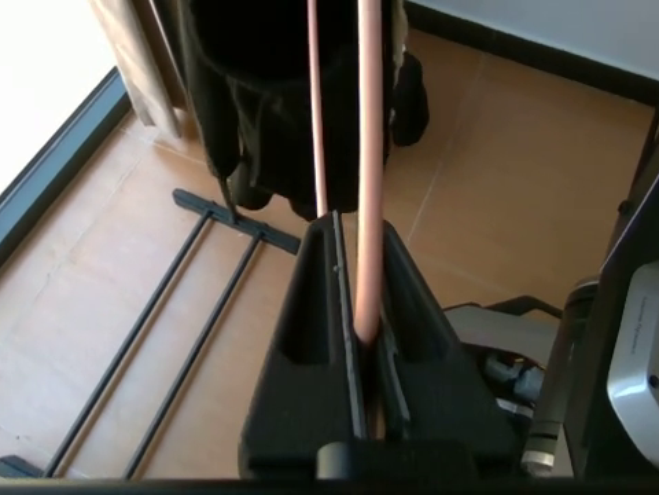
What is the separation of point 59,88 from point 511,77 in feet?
4.711

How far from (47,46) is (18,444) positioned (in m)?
1.080

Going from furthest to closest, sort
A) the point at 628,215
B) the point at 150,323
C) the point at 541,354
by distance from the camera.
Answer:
the point at 150,323, the point at 541,354, the point at 628,215

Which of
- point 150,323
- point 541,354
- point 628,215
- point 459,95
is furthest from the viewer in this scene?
point 459,95

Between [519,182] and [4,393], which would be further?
[519,182]

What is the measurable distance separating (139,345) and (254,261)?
1.158 feet

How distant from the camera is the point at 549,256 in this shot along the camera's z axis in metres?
1.195

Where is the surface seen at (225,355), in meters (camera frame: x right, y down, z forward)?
(-0.252, 0.262, 1.073)

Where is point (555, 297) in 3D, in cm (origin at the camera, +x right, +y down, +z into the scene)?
(57.7, 12.9, 114.9)

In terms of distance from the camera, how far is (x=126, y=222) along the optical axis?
4.036 feet

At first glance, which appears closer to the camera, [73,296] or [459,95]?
[73,296]

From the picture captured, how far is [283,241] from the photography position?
1192mm

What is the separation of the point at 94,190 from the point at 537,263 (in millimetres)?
1256

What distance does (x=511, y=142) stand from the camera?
135.3cm

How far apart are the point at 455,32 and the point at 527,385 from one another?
3.791 ft

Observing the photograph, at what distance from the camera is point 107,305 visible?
3.695ft

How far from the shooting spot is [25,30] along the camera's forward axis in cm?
118.2

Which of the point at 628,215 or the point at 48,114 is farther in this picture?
the point at 48,114

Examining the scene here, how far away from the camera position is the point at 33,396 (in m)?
1.029

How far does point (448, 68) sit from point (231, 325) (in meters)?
1.080

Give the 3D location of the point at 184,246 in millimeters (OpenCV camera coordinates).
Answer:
(-391, -2, 1188)

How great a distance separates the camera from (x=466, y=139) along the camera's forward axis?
1.355 meters

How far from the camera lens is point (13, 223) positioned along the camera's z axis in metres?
1.184
